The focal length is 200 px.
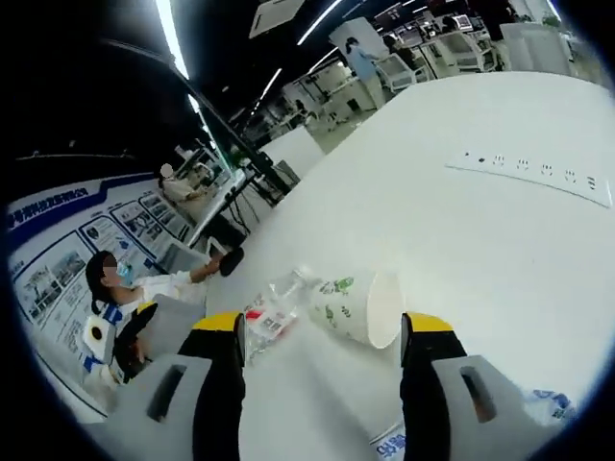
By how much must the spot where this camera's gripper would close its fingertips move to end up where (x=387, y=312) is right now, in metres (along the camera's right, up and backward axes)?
(0.048, -0.022, -0.029)

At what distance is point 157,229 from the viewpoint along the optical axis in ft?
8.324

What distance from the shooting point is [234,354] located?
0.231ft

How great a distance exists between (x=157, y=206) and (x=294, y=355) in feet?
14.015

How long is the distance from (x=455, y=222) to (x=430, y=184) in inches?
3.50

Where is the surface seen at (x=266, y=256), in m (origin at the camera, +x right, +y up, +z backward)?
(-0.119, -0.075, -0.444)

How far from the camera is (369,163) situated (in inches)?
17.10

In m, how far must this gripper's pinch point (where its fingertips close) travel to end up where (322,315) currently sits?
0.062

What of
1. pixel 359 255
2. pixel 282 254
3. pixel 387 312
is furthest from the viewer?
pixel 282 254

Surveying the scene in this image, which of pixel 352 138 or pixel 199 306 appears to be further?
pixel 352 138

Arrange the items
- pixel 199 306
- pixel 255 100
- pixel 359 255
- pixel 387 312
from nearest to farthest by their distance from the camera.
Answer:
pixel 387 312, pixel 359 255, pixel 199 306, pixel 255 100

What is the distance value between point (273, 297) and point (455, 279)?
0.689 feet

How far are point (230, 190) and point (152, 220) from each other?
3.302 metres

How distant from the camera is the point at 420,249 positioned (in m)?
0.215

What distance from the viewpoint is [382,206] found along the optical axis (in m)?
0.312

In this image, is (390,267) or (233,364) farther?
(390,267)

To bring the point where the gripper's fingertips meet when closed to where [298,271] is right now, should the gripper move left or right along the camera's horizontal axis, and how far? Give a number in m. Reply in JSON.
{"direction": "left", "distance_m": 0.039}

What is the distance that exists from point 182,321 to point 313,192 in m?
0.490

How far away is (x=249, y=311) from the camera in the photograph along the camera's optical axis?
242 millimetres

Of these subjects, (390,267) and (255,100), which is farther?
(255,100)

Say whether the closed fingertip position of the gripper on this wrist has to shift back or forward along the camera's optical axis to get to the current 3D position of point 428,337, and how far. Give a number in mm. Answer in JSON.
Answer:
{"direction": "back", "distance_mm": 52}

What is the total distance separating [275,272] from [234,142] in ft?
1.542

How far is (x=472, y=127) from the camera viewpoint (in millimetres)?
278

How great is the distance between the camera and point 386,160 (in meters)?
0.397

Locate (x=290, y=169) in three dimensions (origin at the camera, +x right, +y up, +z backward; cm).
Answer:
(-29.3, 55.6, -202.5)

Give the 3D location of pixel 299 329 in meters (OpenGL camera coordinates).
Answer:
(-0.027, -0.142, -0.244)

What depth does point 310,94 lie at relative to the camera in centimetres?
446.1
